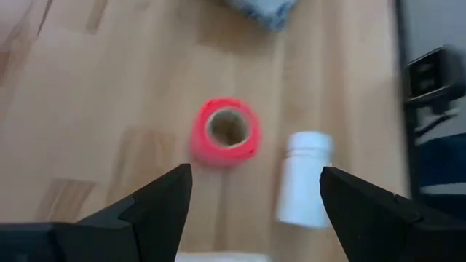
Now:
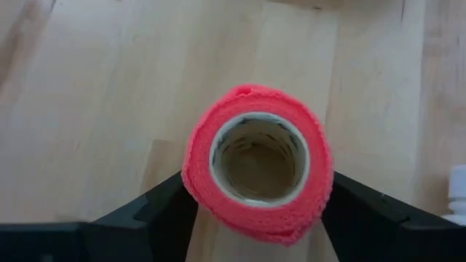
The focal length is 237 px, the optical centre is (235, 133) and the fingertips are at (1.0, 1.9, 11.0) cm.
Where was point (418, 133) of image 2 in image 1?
[276, 120]
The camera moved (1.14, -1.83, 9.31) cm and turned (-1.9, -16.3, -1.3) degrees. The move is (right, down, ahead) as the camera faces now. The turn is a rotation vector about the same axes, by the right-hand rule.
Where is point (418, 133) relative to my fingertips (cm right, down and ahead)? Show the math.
Match in image 1: (276, 120)
Lens distortion: small
Corrected for the turn = (276, 120) rotated by (1.9, 16.3, 1.3) degrees = (352, 112)
Parallax in x = 352 - 418 = -66 px
Pixels from centre = 352 - 235 = 117 px
Depth = (focal length * move right - pixels from centre * move ahead) / parallax = (237 * 1.14 - 117 * 9.31) / (-66) = (270.18 - 1089.27) / (-66) = -819.09 / (-66) = 12.4 cm
Right of the camera = (x - centre x) * depth / focal length = (418 - 235) * 12.4 / 237 = 9.6 cm
Down from the camera = (y - centre y) * depth / focal length = (133 - 133) * 12.4 / 237 = 0.0 cm
Offset = (right, down, depth) - fingertips = (9.6, 0.0, 12.4) - (1.0, 1.9, 11.0) = (8.6, -1.9, 1.4) cm
Between the fingers? no
